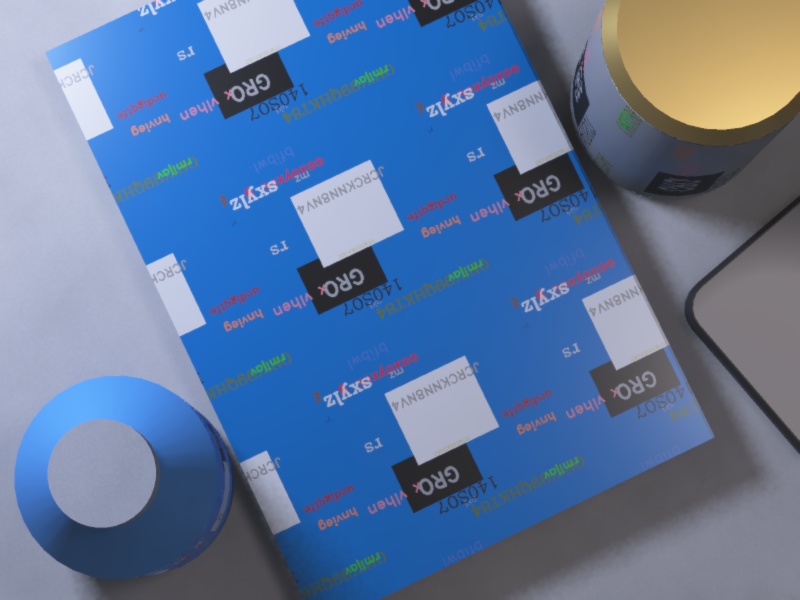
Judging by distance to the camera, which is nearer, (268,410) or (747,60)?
(747,60)

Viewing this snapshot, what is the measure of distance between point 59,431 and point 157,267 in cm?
10.4

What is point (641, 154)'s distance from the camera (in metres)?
0.765

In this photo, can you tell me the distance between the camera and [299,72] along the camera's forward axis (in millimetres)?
819

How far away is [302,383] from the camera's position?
810 millimetres

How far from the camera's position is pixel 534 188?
0.817 meters

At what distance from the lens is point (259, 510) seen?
0.825m

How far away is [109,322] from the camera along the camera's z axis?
0.830m

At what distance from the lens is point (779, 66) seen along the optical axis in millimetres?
717

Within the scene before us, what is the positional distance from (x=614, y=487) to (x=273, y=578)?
115 mm

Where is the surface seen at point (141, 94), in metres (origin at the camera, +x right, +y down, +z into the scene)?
(-0.084, -0.067, 0.818)

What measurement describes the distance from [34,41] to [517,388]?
198 mm

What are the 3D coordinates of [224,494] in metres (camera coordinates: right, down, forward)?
(-0.054, 0.060, 0.776)

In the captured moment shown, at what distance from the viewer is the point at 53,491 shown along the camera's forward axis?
69.7cm

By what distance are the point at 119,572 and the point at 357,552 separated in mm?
100

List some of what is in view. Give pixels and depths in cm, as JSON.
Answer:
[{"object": "can", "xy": [685, 90], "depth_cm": 71.6}]

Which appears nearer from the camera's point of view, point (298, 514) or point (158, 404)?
point (158, 404)
